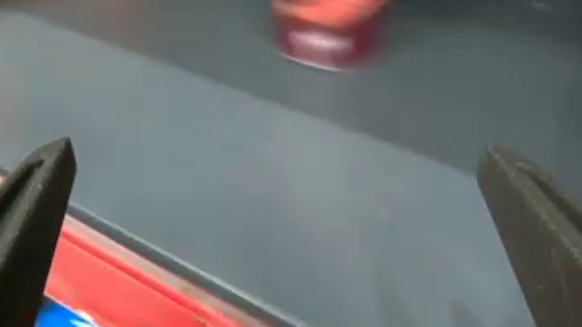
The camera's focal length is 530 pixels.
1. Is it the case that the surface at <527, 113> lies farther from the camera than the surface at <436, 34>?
No
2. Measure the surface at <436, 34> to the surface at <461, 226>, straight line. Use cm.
18.5 centimetres
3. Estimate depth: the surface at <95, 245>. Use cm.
25.7 centimetres
